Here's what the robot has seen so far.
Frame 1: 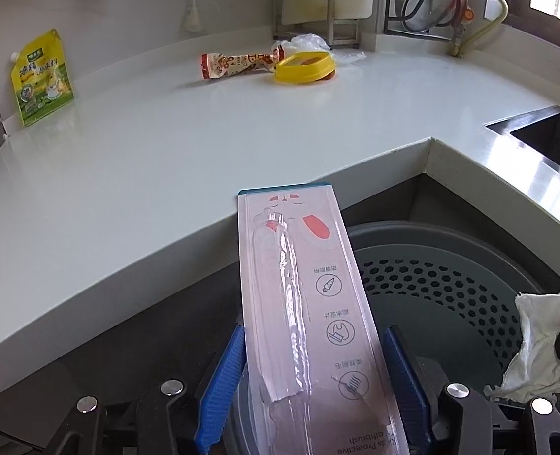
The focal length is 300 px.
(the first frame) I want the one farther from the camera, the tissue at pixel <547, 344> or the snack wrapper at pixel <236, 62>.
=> The snack wrapper
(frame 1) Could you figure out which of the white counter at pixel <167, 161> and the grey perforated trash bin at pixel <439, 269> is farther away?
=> The grey perforated trash bin
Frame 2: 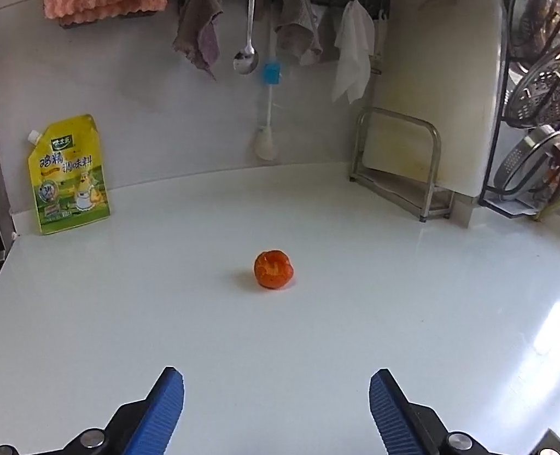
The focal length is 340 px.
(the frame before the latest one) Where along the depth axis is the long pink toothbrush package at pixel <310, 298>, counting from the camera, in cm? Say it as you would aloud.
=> Twelve centimetres
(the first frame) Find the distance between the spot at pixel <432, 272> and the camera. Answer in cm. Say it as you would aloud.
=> Twenty-six centimetres
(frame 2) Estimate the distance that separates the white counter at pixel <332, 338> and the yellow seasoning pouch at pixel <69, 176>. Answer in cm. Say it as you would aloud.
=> Forty-six centimetres
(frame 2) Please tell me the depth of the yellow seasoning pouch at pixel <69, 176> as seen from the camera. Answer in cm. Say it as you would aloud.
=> Forty-six centimetres
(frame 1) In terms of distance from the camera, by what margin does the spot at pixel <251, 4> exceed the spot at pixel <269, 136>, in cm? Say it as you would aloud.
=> Thirty-five centimetres
